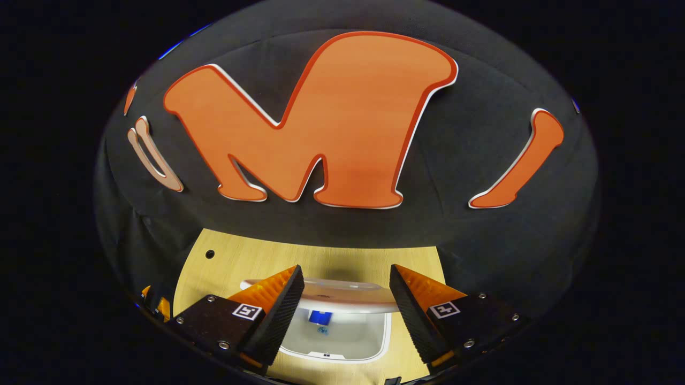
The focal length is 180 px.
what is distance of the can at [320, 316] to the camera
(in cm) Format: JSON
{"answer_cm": 34.4}

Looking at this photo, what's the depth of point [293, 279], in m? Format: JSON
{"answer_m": 0.117}

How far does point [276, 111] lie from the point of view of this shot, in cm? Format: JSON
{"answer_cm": 14.1}

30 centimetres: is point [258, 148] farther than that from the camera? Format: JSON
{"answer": false}

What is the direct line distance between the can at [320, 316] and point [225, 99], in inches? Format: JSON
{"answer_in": 20.8}

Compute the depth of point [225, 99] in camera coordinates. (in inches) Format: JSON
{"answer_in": 4.6}

